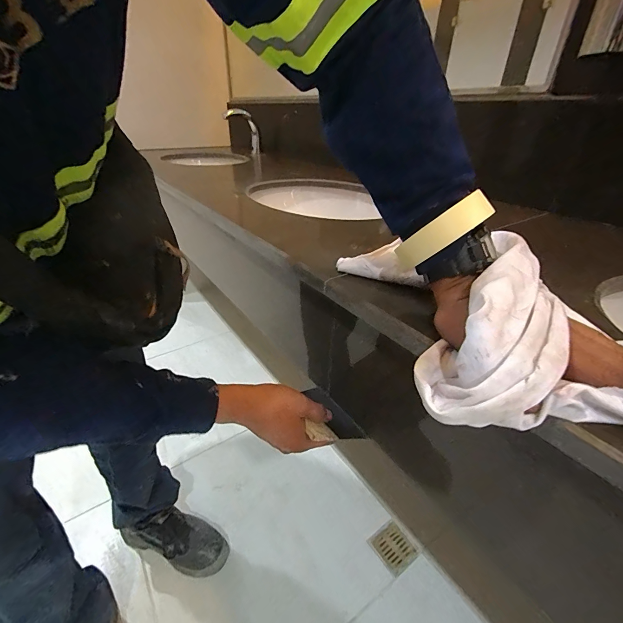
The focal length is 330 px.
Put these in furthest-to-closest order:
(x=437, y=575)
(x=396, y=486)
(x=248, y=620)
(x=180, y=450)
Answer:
1. (x=180, y=450)
2. (x=396, y=486)
3. (x=437, y=575)
4. (x=248, y=620)

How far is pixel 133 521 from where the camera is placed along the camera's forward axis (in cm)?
75.6

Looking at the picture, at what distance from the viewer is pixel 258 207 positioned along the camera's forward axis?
63.43 inches

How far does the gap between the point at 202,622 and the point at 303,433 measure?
0.697 m

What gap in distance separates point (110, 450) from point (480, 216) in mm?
773

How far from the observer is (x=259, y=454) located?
1.116m

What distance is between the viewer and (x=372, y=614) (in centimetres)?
75.4

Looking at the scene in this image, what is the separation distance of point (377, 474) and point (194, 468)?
23.12 inches

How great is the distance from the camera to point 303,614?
75.6 centimetres

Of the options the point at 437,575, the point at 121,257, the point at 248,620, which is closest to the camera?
the point at 121,257

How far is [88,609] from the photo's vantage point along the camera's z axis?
1.961 feet

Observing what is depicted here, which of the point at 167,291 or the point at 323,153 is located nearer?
the point at 167,291

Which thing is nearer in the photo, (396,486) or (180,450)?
(396,486)

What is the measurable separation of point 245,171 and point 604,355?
5.124ft

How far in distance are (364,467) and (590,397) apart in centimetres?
95.7

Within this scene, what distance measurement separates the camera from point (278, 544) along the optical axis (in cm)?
87.4

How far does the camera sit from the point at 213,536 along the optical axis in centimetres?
84.5

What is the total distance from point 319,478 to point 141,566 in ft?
1.691

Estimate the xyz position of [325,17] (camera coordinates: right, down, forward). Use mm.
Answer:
(10, -215, 239)

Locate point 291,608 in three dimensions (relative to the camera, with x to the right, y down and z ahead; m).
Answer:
(-0.046, 0.693, 0.765)

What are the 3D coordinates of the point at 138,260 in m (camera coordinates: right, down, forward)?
(-0.172, -0.051, 0.322)

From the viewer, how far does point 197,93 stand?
166.0 cm

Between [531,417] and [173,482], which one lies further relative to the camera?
[173,482]
